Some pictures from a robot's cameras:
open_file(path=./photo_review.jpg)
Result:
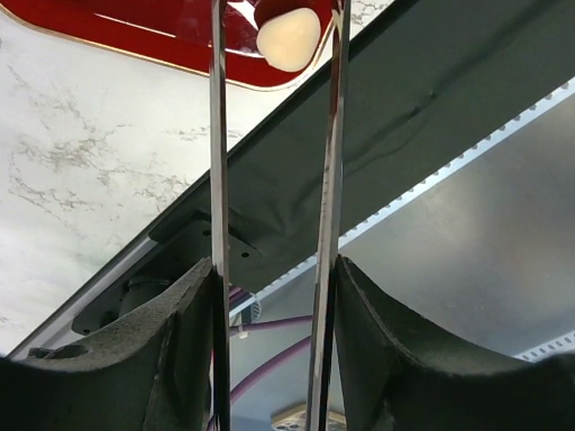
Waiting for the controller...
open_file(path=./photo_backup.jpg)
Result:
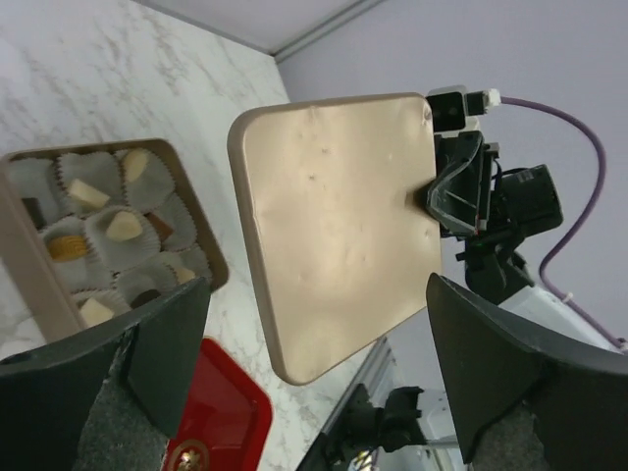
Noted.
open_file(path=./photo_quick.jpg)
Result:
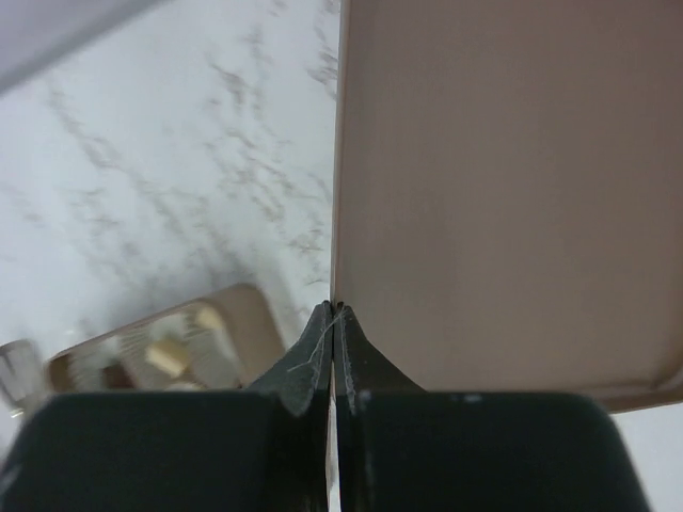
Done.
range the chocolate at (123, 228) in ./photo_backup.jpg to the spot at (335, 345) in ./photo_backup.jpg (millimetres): 260
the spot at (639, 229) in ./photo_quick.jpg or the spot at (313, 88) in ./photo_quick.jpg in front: spot at (639, 229) in ./photo_quick.jpg
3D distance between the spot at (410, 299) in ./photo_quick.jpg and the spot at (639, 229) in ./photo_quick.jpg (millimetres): 132
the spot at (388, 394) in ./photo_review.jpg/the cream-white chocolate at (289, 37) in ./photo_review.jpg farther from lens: cream-white chocolate at (289, 37) in ./photo_review.jpg
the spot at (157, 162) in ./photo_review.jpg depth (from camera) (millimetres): 299
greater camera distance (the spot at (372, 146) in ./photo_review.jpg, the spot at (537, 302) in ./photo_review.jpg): spot at (537, 302) in ./photo_review.jpg
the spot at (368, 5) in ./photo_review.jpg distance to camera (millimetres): 239
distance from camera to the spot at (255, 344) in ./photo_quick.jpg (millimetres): 287
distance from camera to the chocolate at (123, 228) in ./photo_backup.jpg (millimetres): 391
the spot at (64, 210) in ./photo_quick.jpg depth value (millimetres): 403
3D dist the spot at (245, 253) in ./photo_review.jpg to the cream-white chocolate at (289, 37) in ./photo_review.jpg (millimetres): 188
